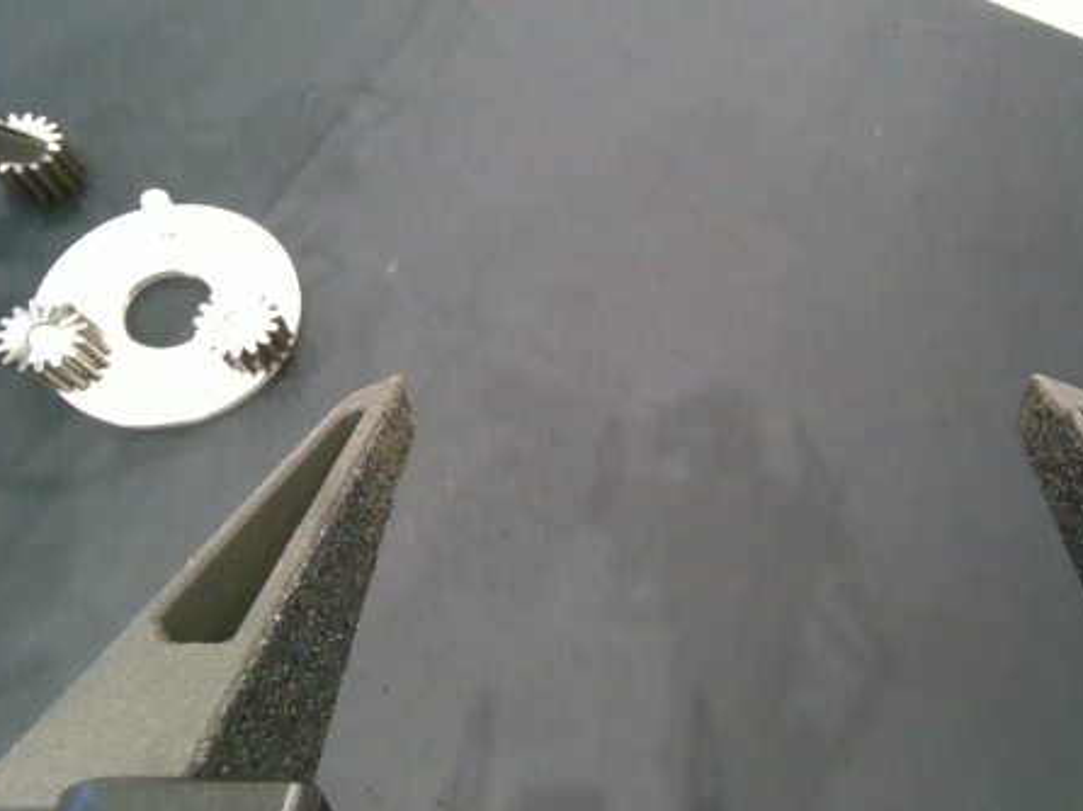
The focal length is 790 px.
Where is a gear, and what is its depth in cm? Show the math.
Location: (52, 343)
Endpoints: (35, 377), (72, 308)
Size in pixels = √((72 − 35)² + (377 − 308)²) = 78 px
True size ≈ 3.9 cm
Distance = focal length × true size / size in pixels = 790 × 3.9 / 78 = 39.5 cm
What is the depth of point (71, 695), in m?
0.07
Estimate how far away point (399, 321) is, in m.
0.46
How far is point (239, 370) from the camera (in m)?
0.42
